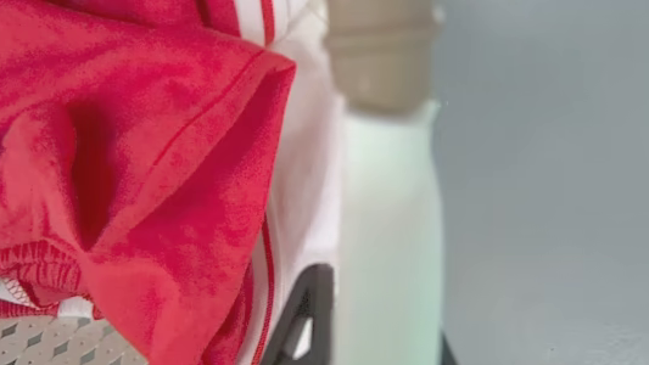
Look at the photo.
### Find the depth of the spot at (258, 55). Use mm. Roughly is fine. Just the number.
174

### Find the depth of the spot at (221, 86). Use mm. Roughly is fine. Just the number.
177

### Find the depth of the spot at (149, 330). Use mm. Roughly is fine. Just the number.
182

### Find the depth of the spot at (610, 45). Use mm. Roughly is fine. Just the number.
352

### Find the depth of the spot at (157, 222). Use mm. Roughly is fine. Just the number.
176

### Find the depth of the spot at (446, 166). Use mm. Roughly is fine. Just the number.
386

